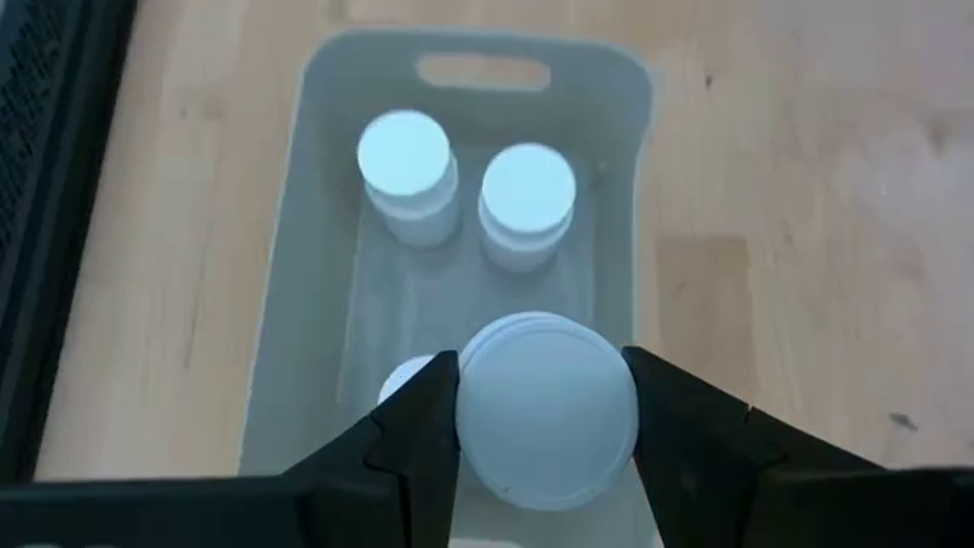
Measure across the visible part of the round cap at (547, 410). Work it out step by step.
Actual size ~ 3.5 cm
Edges: (547, 317), (547, 509)
Apparent size = 509 - 317 = 192 px
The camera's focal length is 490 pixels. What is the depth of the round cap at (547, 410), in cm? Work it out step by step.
Distance from the camera = focal length * actual size / apparent size = 490 * 3.5 / 192 = 8.9 cm
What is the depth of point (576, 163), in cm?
25.8
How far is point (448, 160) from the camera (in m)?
0.178
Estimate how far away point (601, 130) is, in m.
0.230
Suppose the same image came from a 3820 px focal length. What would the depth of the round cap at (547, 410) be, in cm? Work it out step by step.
Distance from the camera = focal length * actual size / apparent size = 3820 * 3.5 / 192 = 69.6 cm
